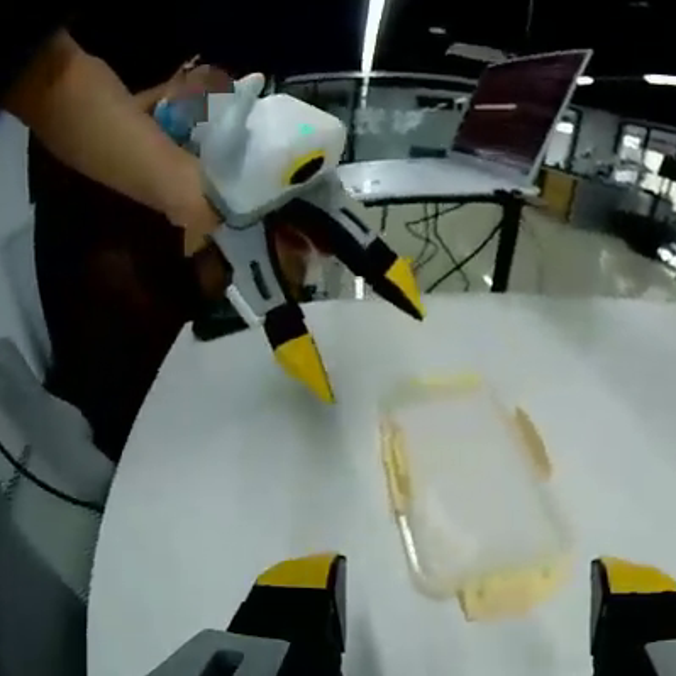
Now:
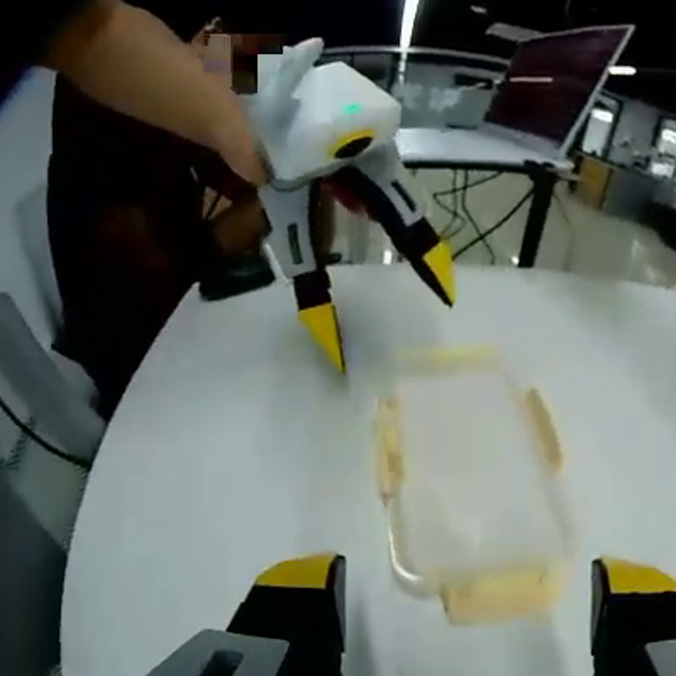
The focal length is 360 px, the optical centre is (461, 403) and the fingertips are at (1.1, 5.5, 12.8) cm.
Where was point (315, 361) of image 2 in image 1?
[298, 398]
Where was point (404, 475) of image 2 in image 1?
[412, 493]
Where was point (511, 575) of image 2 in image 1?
[518, 574]
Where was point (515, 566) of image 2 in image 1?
[520, 566]
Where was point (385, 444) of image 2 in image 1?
[393, 467]
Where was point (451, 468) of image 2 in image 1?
[452, 485]
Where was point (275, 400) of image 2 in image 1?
[267, 436]
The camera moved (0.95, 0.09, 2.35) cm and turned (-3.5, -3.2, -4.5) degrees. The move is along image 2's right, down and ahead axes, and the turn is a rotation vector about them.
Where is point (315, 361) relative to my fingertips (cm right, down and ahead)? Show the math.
Match in image 1: (298, 398)
Lens distortion: small
Corrected for the turn = (298, 398) rotated by (3.5, 3.2, 4.5) degrees = (323, 365)
Shift in x = 323 − 315 = 8 px, too small to triangulate
Estimated depth ≈ 27.6 cm
Right of the camera ≈ -11.9 cm
Down from the camera ≈ -3.4 cm
From the fingertips = (right, down, depth) − fingertips = (-11.9, -3.4, 27.6) − (1.1, 5.5, 12.8) = (-13.0, -8.9, 14.8) cm
Would closing now pinch that exact spot? no
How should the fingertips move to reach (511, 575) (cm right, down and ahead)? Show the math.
Match in image 1: (518, 574)
Lens distortion: too large to triangulate
Estimated depth ≈ 17.8 cm
Right of the camera ≈ 2.7 cm
Down from the camera ≈ 9.3 cm
From the fingertips = (right, down, depth) − fingertips = (2.7, 9.3, 17.8) − (1.1, 5.5, 12.8) = (1.6, 3.8, 5.0) cm
Would closing now pinch that exact spot? no
